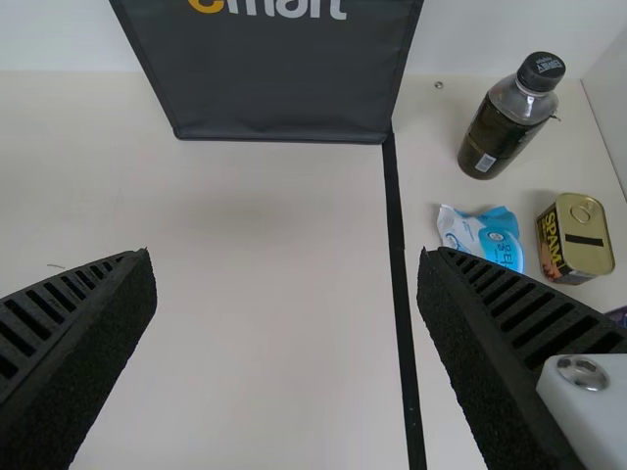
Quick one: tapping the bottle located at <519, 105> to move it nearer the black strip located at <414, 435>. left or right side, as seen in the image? Right
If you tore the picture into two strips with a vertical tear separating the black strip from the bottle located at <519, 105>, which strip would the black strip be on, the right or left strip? Left
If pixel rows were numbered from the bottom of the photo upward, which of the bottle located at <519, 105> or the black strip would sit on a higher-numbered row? The bottle
